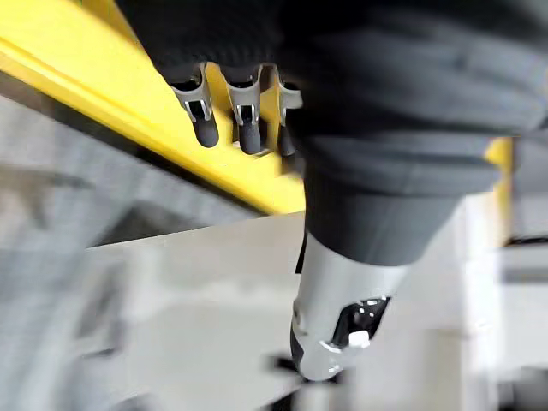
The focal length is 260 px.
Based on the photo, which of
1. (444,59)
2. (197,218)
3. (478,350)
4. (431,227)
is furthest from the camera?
(197,218)

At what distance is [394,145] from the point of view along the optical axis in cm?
5.3

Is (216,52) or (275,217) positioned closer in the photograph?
(216,52)

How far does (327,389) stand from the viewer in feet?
0.489

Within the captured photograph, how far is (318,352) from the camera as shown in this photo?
0.330ft

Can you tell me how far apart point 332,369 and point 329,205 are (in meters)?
0.078

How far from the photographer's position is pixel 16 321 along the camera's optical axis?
41.6cm

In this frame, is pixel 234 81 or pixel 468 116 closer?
pixel 468 116

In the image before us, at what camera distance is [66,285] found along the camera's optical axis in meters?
0.478

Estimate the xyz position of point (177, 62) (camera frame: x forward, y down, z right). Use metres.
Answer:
(0.078, -0.046, -0.032)

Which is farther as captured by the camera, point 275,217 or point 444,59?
point 275,217

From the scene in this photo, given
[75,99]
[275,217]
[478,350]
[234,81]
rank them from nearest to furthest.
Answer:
1. [478,350]
2. [234,81]
3. [275,217]
4. [75,99]

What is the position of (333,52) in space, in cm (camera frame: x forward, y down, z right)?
(4.8, -2.9, 0.9)

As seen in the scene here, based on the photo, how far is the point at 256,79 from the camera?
150 millimetres

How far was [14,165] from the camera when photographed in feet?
1.480

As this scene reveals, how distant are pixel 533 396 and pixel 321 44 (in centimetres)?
14.9

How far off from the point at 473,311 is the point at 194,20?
158 millimetres

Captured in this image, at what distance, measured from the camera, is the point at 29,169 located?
18.35 inches

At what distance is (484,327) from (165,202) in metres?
0.668

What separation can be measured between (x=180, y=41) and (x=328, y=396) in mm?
178

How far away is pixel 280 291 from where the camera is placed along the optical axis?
0.639 ft

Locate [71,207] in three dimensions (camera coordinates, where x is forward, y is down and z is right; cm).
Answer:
(50.4, -0.9, -41.3)

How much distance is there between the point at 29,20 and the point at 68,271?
1.329 feet
